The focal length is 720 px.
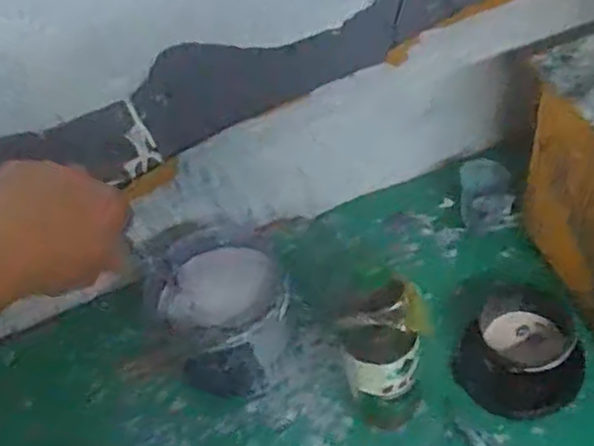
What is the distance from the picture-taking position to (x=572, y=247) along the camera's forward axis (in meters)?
0.687

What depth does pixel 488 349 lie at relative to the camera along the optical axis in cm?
69.0

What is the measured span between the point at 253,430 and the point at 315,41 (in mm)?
369

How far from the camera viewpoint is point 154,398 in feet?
2.316

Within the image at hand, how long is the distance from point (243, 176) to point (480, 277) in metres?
0.271

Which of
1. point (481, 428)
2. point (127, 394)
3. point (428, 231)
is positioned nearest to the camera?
point (481, 428)

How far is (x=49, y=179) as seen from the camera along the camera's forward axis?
0.468m

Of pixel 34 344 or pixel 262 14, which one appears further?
pixel 34 344

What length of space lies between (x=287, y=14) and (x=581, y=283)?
38.1cm

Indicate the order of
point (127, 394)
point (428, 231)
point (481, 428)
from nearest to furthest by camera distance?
1. point (481, 428)
2. point (127, 394)
3. point (428, 231)

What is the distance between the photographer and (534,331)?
0.692 m

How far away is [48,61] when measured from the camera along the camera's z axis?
2.046 ft

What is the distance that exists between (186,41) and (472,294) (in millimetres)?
367

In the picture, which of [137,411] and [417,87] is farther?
[417,87]

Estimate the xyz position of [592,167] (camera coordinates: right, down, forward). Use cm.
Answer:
(25.7, -4.9, 60.4)

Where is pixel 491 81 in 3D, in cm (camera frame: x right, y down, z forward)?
(22.2, -16.2, 81.1)

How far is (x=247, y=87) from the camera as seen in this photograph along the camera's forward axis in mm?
699

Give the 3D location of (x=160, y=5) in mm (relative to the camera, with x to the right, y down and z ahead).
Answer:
(-110, -178, 613)

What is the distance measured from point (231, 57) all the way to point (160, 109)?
8.1 cm

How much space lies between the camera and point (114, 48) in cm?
63.2

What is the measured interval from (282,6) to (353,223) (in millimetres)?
271

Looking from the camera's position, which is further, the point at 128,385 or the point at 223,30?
the point at 128,385

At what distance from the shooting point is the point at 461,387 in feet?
2.207
